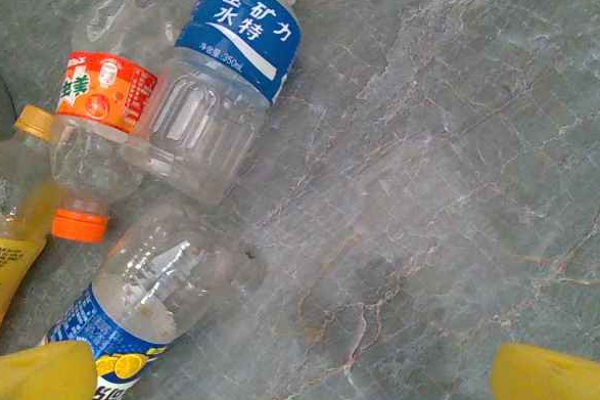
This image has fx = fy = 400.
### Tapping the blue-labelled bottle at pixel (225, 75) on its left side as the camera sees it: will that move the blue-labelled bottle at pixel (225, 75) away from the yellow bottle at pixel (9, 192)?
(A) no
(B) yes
(B) yes

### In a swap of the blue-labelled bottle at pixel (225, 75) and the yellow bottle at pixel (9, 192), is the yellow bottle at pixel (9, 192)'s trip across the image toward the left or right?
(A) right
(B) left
(A) right

